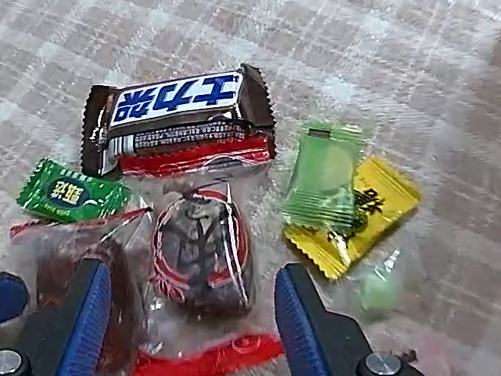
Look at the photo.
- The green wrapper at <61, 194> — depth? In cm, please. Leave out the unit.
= 18.9
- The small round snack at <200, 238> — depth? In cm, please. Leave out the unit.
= 14.3
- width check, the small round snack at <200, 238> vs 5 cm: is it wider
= nope
